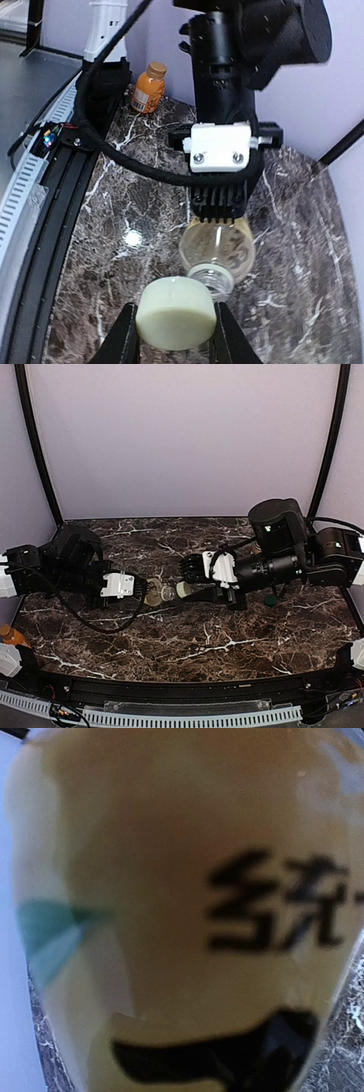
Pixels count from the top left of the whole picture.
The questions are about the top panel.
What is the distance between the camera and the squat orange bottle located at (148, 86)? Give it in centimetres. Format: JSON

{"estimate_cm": 52.0}

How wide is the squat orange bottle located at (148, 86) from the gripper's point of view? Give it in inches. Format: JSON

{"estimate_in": 2.5}

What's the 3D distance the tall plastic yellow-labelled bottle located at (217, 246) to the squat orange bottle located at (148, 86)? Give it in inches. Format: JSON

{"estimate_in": 17.2}

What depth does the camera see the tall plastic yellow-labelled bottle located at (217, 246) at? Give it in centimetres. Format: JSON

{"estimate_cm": 17.0}

